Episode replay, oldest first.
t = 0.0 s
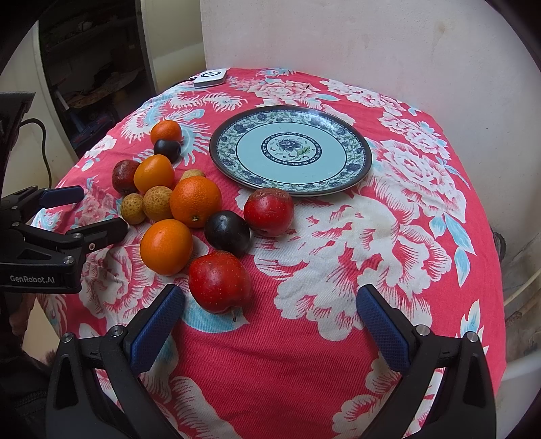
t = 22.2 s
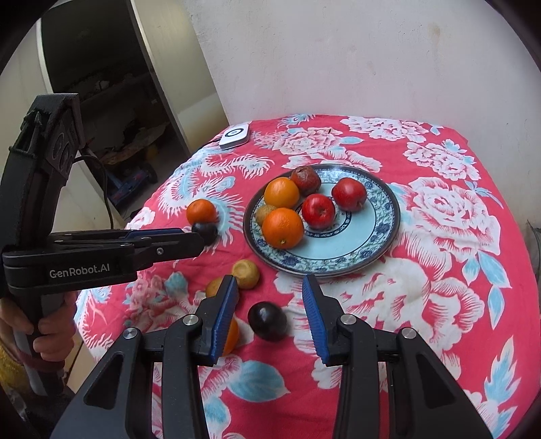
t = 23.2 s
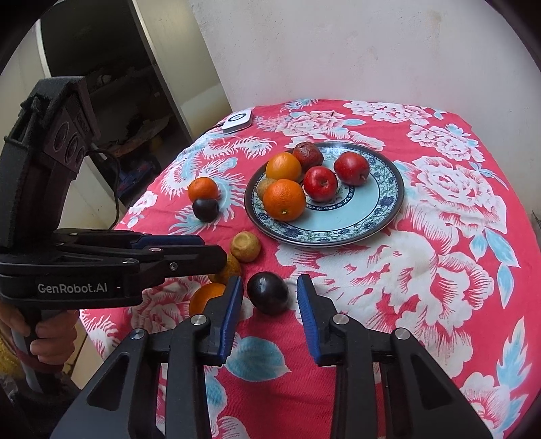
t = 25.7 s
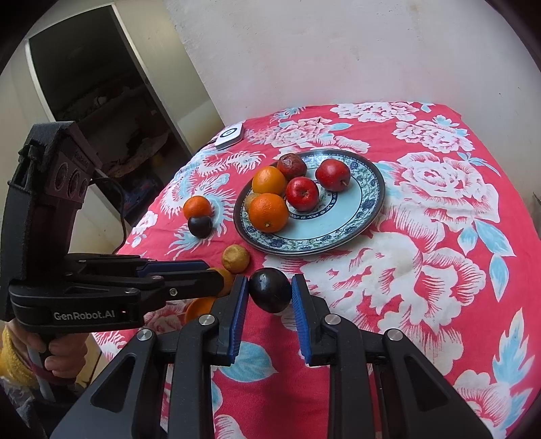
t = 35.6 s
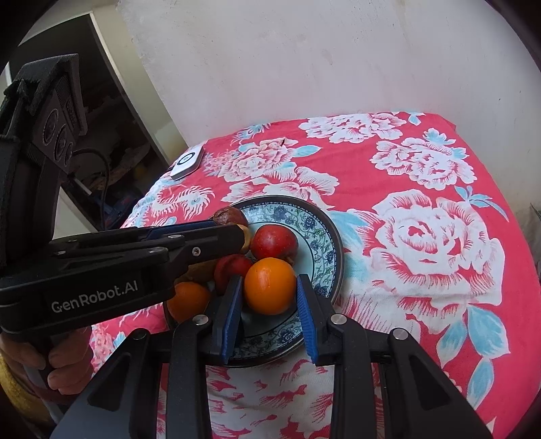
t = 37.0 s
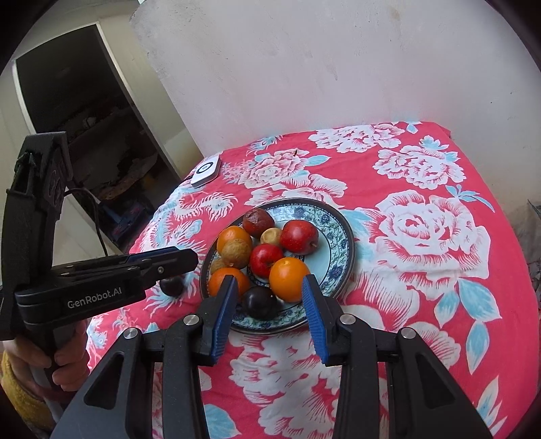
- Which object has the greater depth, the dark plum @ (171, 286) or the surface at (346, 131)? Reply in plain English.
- The surface at (346, 131) is further.
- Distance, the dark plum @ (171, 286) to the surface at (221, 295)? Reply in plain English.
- Close to 14 centimetres.
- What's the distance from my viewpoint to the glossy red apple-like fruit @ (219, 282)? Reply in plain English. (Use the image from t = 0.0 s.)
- Approximately 9 centimetres.
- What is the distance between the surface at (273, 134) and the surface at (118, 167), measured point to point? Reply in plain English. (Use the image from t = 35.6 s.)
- The distance is about 298 centimetres.
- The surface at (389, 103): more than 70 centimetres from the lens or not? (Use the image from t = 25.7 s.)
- no
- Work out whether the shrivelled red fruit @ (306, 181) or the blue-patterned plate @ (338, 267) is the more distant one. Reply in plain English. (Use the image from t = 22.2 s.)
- The shrivelled red fruit sits farther back.
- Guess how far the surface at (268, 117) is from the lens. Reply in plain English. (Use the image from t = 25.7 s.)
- Estimated at 44 centimetres.
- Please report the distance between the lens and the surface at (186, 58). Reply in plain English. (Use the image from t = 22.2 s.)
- Approximately 107 centimetres.
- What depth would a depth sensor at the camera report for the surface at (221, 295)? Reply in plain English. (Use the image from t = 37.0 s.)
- Maybe 10 centimetres.
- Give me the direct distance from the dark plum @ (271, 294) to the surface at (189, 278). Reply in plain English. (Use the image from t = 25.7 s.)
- My estimate is 5 centimetres.
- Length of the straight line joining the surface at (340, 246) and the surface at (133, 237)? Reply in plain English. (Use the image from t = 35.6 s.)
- Somewhere around 14 centimetres.
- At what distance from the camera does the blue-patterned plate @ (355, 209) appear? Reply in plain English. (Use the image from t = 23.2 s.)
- It's about 16 centimetres away.
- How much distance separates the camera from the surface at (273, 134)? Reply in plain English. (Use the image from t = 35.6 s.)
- About 34 centimetres from the camera.
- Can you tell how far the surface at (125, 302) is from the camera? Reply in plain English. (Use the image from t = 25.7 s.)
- About 7 centimetres.
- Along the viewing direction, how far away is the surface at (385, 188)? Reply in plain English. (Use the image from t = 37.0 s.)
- 21 centimetres.
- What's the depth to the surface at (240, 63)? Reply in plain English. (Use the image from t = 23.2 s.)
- It's roughly 37 centimetres from the lens.
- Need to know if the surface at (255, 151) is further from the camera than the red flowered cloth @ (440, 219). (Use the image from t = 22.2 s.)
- yes
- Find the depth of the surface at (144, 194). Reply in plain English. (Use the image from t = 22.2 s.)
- The depth is 159 centimetres.
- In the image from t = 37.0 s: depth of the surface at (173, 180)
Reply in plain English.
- I'd say 205 centimetres.
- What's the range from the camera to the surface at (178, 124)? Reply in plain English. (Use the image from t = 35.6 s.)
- About 42 centimetres from the camera.
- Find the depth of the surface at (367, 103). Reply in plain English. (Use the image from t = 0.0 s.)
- Roughly 29 centimetres from the viewpoint.
